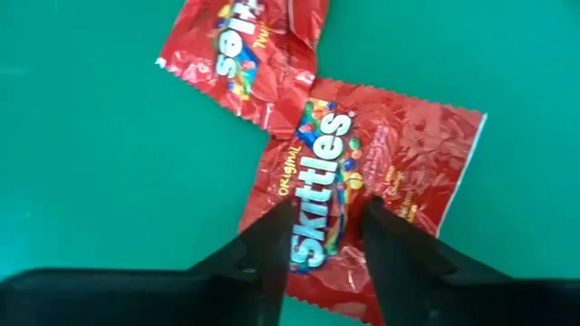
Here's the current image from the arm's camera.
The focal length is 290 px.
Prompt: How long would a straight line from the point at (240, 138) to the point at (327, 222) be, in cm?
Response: They're about 4 centimetres apart.

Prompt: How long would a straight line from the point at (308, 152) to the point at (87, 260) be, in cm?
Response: They're about 10 centimetres apart.

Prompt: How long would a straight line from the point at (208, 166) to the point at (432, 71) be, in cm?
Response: They're about 8 centimetres apart.

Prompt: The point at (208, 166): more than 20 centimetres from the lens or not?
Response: nope

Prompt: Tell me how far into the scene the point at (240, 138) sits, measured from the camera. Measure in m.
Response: Depth: 0.11 metres.

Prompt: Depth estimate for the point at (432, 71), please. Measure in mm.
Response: 96 millimetres or so.

